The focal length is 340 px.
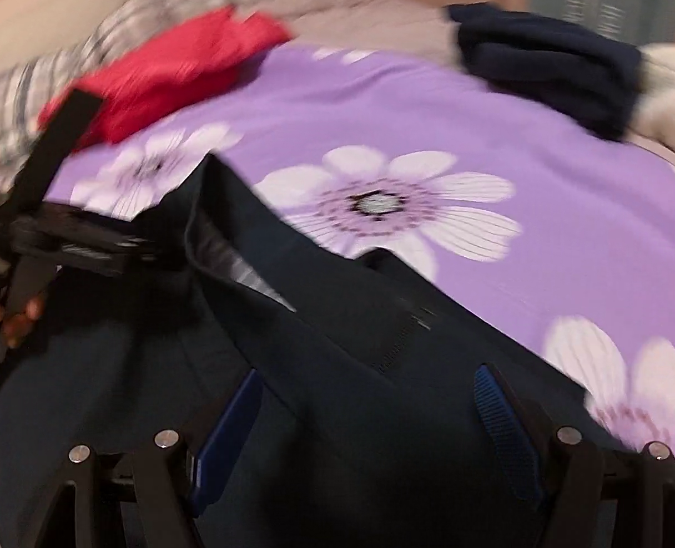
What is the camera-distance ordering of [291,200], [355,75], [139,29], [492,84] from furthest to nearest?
[139,29] → [355,75] → [492,84] → [291,200]

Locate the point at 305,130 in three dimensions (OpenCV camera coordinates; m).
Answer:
(-0.047, -0.193, 0.435)

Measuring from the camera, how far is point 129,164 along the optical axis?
444mm

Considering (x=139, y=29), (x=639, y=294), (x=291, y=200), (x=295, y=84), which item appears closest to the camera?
(x=639, y=294)

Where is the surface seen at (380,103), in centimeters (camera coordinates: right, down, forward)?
(5.7, -24.4, 44.5)

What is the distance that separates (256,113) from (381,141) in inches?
8.81

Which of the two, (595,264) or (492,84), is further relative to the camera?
(492,84)

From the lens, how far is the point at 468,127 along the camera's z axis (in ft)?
1.246

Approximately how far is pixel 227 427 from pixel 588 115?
1.470ft

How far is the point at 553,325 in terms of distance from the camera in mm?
209

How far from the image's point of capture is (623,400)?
0.159 m

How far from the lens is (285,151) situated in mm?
401

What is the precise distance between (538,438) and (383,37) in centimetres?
76.9

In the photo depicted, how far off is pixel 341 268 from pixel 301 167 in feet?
0.638

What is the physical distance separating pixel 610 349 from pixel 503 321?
90 millimetres

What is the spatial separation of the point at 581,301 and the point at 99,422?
0.355 meters

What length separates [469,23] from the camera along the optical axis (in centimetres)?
36.3

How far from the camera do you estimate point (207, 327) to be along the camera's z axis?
0.208 meters

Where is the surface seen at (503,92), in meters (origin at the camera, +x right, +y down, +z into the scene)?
(0.209, -0.237, 0.361)

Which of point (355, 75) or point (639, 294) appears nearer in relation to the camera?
point (639, 294)

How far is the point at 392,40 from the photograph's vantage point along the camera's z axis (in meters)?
0.564

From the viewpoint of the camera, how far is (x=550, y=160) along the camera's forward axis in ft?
1.061

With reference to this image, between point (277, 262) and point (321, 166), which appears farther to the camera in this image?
point (321, 166)
